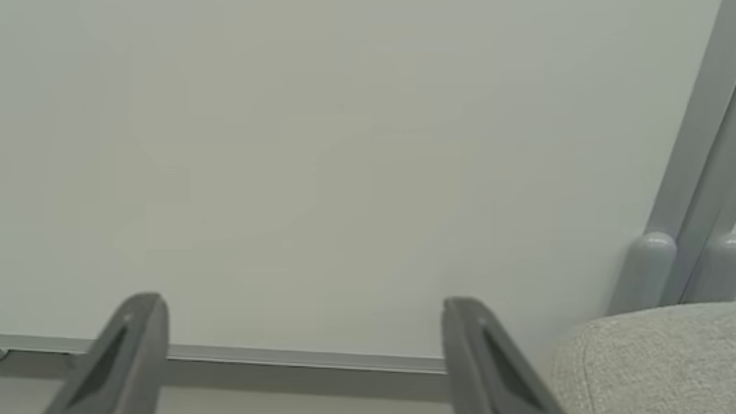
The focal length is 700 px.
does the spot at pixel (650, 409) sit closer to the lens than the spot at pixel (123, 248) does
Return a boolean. true
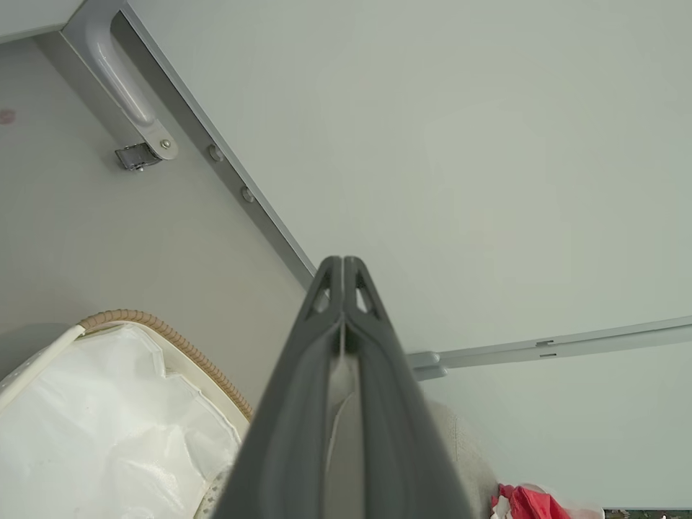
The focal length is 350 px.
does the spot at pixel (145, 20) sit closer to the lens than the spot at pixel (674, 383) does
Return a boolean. true
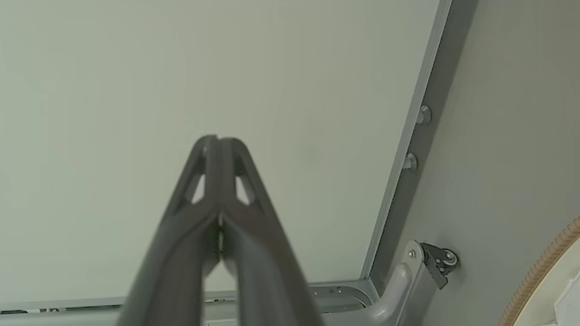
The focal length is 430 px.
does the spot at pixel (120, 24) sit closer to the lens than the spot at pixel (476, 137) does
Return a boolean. true
